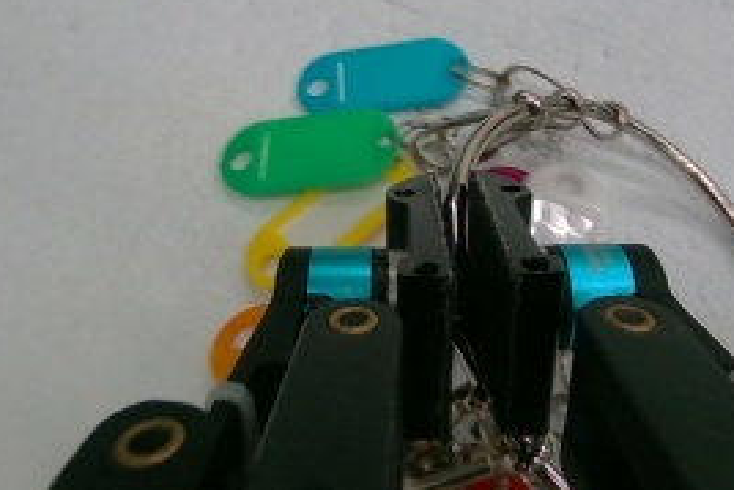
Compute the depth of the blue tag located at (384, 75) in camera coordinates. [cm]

16.6 centimeters.

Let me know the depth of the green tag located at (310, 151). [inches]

6.0 inches.

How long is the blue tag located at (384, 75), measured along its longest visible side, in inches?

I'd guess 1.8 inches.

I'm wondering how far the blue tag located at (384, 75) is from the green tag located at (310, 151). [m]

It comes to 0.032 meters.

